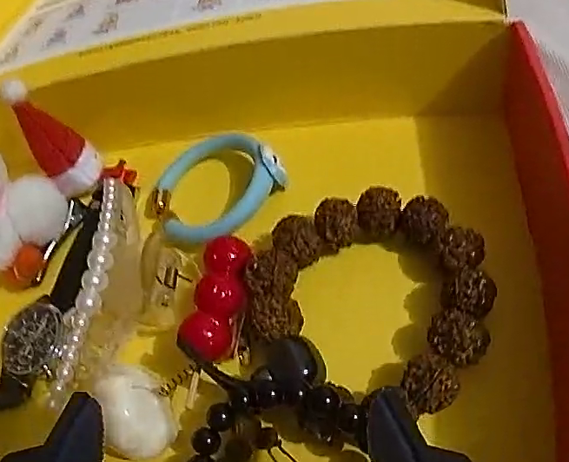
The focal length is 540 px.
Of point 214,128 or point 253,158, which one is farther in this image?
point 214,128

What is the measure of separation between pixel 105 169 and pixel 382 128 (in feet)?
0.460

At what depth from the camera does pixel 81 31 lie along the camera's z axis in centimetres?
28.1

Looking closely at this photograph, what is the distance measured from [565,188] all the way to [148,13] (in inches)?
8.84

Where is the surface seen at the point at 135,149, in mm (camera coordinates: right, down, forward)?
(-79, -44, 279)

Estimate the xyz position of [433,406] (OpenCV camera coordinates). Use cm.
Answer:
(4.8, 5.4, 15.9)

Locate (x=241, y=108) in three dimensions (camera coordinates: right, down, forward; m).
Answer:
(-0.020, -0.059, 0.254)

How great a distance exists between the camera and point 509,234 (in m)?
0.203

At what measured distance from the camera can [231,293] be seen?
0.626 ft

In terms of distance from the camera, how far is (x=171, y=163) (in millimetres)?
254

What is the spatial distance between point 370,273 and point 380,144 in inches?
2.67

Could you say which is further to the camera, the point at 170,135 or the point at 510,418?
the point at 170,135

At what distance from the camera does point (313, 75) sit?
0.237m

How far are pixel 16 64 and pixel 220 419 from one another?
0.239 meters

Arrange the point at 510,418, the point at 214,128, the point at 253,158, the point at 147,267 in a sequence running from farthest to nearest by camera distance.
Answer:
the point at 214,128 > the point at 253,158 > the point at 147,267 > the point at 510,418

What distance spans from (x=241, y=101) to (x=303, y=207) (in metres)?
0.062

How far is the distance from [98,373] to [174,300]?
0.135 ft

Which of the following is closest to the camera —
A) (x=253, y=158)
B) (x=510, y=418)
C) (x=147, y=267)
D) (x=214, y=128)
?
(x=510, y=418)

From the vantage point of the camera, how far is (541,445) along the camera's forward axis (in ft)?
0.507

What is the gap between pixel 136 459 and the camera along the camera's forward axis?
6.60 inches

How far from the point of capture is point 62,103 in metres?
0.258

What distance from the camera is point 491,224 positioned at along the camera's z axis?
0.677 feet

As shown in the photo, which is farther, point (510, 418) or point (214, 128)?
point (214, 128)
